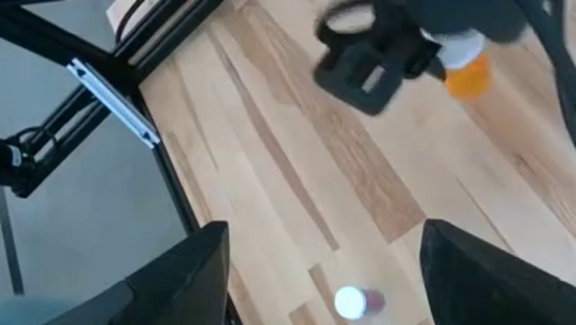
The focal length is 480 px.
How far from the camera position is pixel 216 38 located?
650 millimetres

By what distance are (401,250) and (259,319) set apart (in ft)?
0.57

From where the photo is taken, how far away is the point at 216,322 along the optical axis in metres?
0.09

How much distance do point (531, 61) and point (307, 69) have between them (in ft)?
0.77

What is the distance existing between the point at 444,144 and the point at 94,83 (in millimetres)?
448

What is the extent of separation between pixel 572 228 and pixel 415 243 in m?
0.13

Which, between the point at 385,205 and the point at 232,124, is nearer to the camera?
the point at 385,205

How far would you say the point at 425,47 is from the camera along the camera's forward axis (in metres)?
0.30

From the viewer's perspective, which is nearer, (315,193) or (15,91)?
(315,193)

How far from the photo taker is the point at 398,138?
19.10 inches

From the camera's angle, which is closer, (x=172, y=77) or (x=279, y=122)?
(x=279, y=122)

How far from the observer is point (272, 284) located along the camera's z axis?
20.37 inches

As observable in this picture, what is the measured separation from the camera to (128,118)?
0.64m

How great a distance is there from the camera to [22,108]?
2.17 metres

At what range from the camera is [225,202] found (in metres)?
0.58

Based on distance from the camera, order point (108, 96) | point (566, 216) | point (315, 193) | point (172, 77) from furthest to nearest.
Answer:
point (172, 77) > point (108, 96) > point (315, 193) > point (566, 216)

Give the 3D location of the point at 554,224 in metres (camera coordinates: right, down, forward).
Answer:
(0.222, 0.051, 0.398)

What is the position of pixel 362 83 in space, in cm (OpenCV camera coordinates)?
(4.5, -4.8, 28.8)

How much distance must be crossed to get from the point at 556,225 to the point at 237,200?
13.01 inches

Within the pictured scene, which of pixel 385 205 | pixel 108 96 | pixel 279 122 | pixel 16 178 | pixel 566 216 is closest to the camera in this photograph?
pixel 566 216

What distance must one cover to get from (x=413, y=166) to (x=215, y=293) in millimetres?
403

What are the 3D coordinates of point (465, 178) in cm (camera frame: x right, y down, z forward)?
(16.4, 1.5, 44.4)

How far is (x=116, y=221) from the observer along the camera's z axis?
1697 mm
